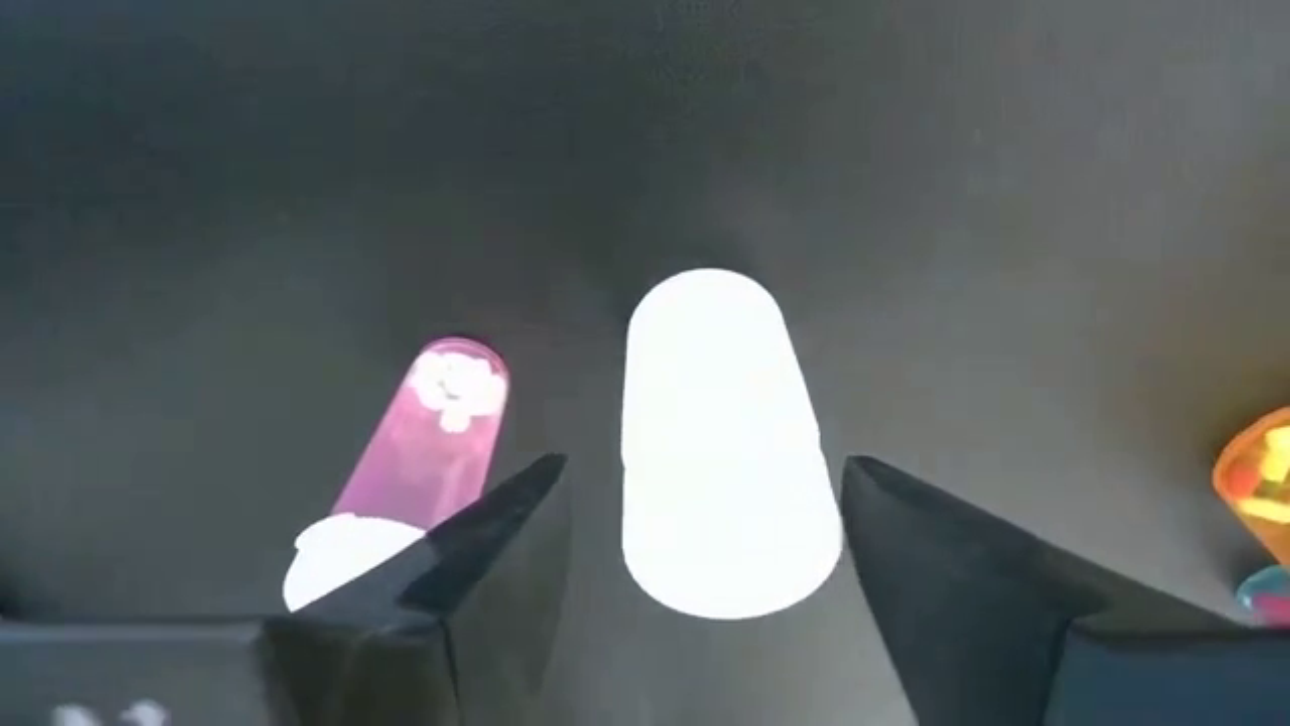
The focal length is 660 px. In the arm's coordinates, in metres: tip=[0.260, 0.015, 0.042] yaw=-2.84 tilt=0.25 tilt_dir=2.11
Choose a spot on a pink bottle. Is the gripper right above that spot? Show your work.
Pink bottle: pixel (422, 454)
Spot straight below the gripper: (711, 482)
Gap right in the picture ≈ -0.052 m
Gap up in the picture ≈ -0.003 m
Picture right, in the arm's axes = (cos(yaw), sin(yaw)) = (cos(-2.84), sin(-2.84)) = (-0.955, -0.297)
Picture up, in the arm's axes = (-sin(yaw), cos(yaw)) = (0.297, -0.955)
Move = gap right × picture right + gap up × picture up = -0.052 × (-0.955, -0.297) + (-0.003) × (0.297, -0.955) = (0.049, 0.018) m
Target = tip + move = (0.260, 0.015) + (0.049, 0.018) = (0.309, 0.033) m
Length of the move = √(0.049² + 0.018²) = 0.052 m
Lined up (within 0.02 m)? 0.052 ≥ 0.02, so no
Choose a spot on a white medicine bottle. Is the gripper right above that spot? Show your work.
White medicine bottle: pixel (720, 464)
Spot straight below the gripper: (711, 482)
Gap right in the picture ≈ -0.001 m
Gap up in the picture ≈ 0.015 m
Picture right, in the arm's axes = (cos(yaw), sin(yaw)) = (cos(-2.84), sin(-2.84)) = (-0.955, -0.297)
Picture up, in the arm's axes = (-sin(yaw), cos(yaw)) = (0.297, -0.955)
Move = gap right × picture right + gap up × picture up = -0.001 × (-0.955, -0.297) + 0.015 × (0.297, -0.955) = (0.005, -0.014) m
Target = tip + move = (0.260, 0.015) + (0.005, -0.014) = (0.265, 0.001) m
Length of the move = √(0.005² + (-0.014)²) = 0.015 m
Lined up (within 0.02 m)? 0.015 < 0.02, so yes
